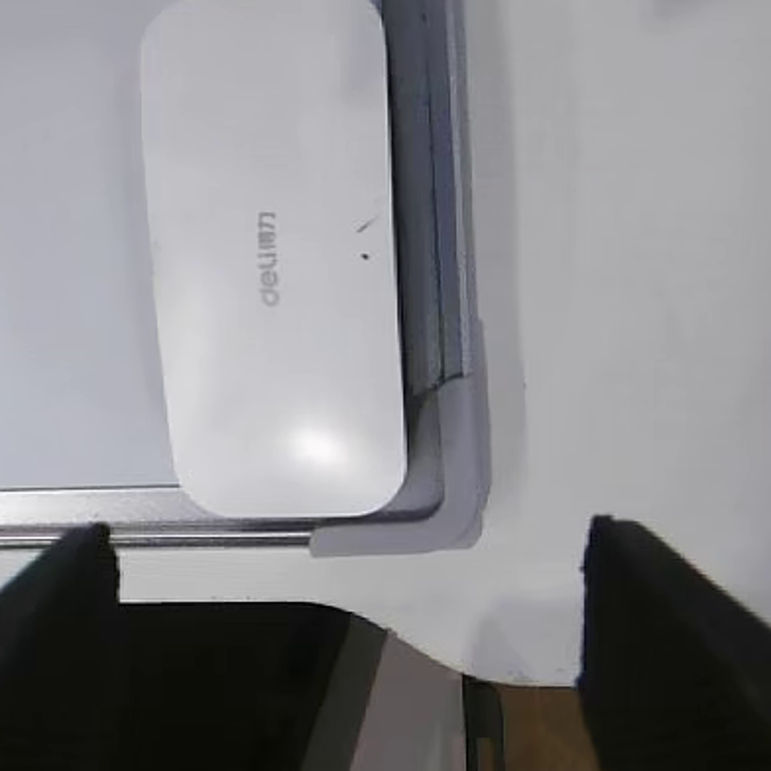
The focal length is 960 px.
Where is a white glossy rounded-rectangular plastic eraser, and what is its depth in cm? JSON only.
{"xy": [264, 89], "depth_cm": 23.2}
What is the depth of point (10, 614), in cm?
9.5
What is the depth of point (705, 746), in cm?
8.6
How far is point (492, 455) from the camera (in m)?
0.276
